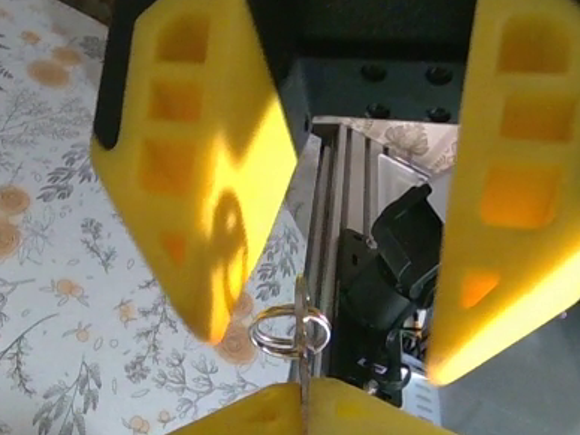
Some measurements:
Could you check which is nearer to the camera, the table at (36, 289) or the point at (329, 59)? Tell me briefly.
The point at (329, 59), I think.
The point at (257, 283) is how far from the camera? Tell me briefly.
21.0 in, roughly.
What distance is the point at (233, 78) from the camera at? Answer in a sentence.
That's 4.1 in.
Is it the point at (156, 355) or the point at (377, 81) that's closer to the camera? Answer in a sentence.
The point at (377, 81) is in front.
